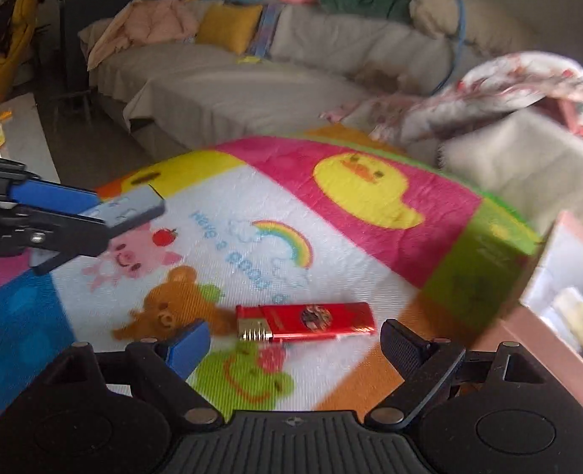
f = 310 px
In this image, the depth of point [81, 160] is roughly 120.4 centimeters.
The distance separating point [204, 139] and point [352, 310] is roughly 73.2 centimeters.
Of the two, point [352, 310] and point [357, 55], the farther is point [357, 55].
